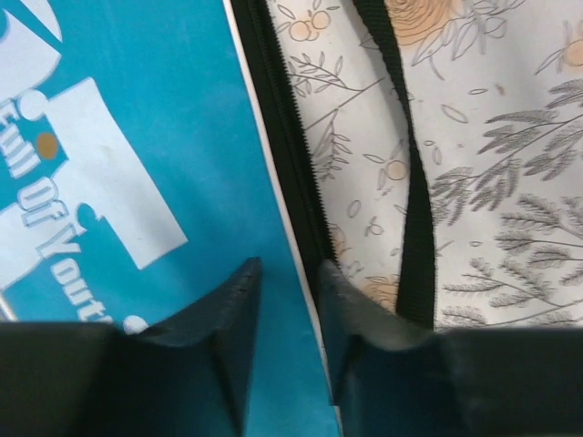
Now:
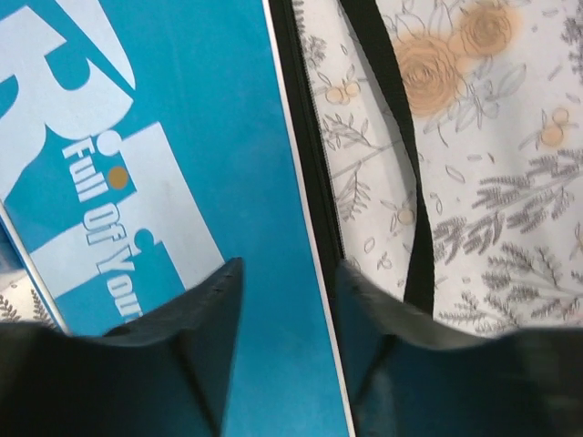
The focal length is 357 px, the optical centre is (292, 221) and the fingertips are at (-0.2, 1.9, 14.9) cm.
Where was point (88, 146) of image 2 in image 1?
[11, 111]
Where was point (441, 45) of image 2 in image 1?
out of view
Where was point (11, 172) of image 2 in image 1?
out of view
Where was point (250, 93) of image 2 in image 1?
[196, 35]
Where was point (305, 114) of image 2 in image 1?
[263, 57]
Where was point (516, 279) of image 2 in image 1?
[538, 238]
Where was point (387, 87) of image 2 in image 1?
[368, 13]
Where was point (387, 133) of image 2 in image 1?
[367, 70]
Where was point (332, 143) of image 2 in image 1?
[300, 89]
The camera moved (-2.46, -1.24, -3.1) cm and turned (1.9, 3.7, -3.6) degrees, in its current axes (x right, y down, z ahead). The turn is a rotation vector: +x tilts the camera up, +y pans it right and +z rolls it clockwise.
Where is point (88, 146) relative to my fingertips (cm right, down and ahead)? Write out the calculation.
In image 1: (11, 111)
Lens distortion: small
Without the rotation = (11, 111) rotated by (-1.9, -3.7, 3.6) degrees = (-17, 99)
Shift in x = -17 - 88 = -105 px
Pixels from centre = -17 - 292 = -309 px
Depth = (focal length * move right - pixels from centre * move ahead) / shift = (357 * (-2.46) - (-309) * (-3.1)) / (-105) = (-878.22 - 957.9) / (-105) = -1836.12 / (-105) = 17.5 cm
Right of the camera ≈ -10.1 cm
Down from the camera ≈ -3.8 cm
Offset = (right, down, depth) - fingertips = (-10.1, -3.8, 17.5) - (-0.2, 1.9, 14.9) = (-9.9, -5.7, 2.6) cm
Between the fingers? no
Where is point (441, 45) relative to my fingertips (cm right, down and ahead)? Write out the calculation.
In image 1: out of view, so can't triangulate
Depth ≈ 19.1 cm
Right of the camera ≈ 8.1 cm
Down from the camera ≈ -9.6 cm
Offset = (right, down, depth) - fingertips = (8.1, -9.6, 19.1) - (-0.2, 1.9, 14.9) = (8.3, -11.5, 4.2) cm
Between the fingers? no
